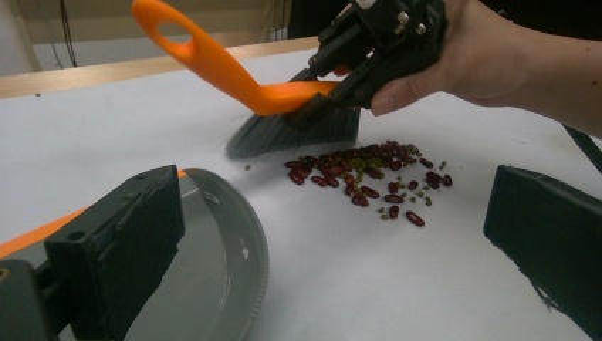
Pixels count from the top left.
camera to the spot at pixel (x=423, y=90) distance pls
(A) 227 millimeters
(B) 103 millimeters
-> (A) 227 millimeters
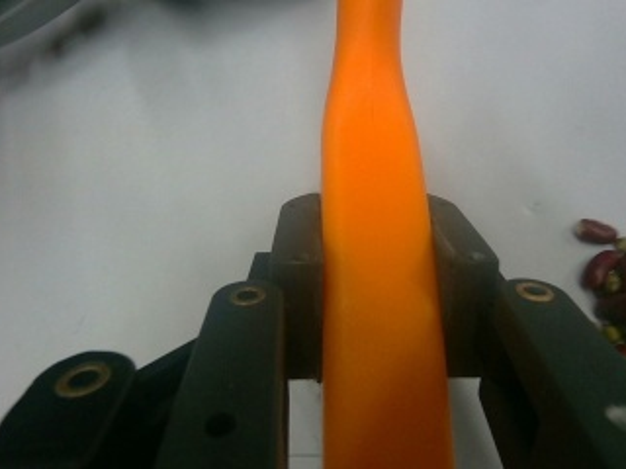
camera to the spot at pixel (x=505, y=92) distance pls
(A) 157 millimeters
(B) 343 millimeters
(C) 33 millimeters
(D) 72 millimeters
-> (A) 157 millimeters
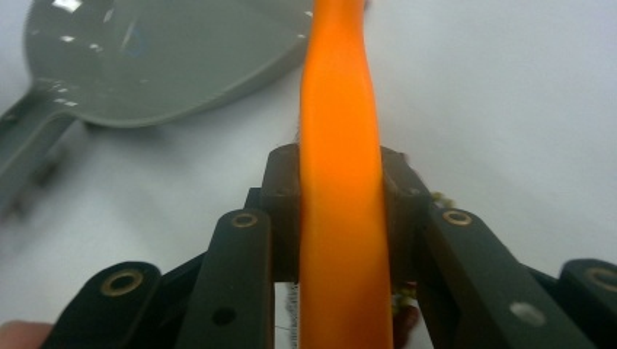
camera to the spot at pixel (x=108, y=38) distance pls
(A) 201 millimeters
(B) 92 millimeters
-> (A) 201 millimeters
